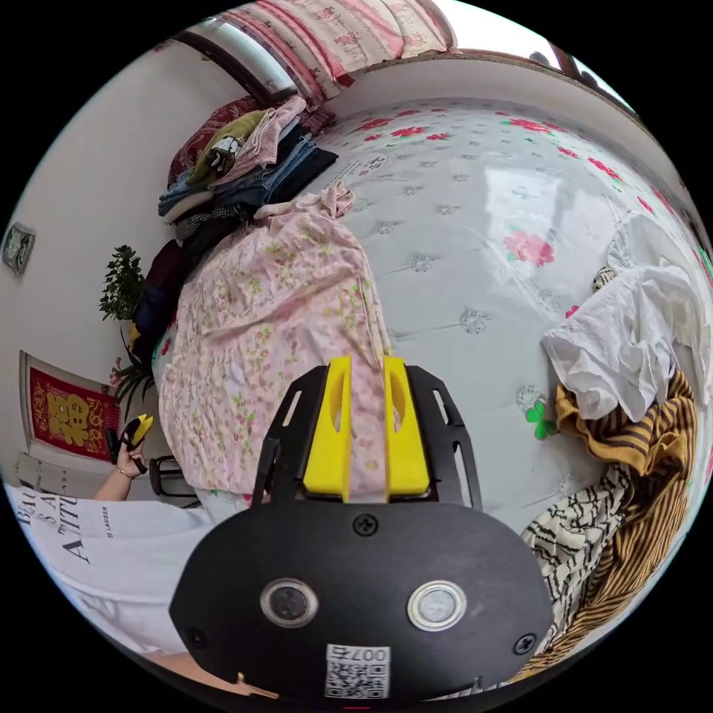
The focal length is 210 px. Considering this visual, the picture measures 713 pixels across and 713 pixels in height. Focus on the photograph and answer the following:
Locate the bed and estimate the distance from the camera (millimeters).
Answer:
[475, 223], 356 millimeters

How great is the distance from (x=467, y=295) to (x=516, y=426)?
0.749 feet

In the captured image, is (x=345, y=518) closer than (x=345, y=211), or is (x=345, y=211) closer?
(x=345, y=518)

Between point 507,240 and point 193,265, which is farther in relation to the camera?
point 193,265

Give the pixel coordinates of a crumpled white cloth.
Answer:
(624,334)

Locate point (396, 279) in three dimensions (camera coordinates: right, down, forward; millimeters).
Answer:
(78, -166, 388)

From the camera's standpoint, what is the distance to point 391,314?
369 mm

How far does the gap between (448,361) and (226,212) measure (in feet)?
4.115

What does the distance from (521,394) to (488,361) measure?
72 mm

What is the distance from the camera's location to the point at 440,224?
0.390 metres

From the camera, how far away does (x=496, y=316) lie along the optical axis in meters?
0.294

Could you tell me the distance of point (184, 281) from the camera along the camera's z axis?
1023 mm

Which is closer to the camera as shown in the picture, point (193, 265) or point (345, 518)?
point (345, 518)

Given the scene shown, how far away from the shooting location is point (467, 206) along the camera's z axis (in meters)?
0.377

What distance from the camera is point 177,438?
0.548 m

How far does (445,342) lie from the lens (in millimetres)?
317

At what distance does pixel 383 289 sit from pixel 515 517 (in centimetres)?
45.1

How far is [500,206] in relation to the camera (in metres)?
0.343

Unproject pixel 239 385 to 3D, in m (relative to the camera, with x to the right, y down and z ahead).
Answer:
(-0.284, 0.053, 0.454)
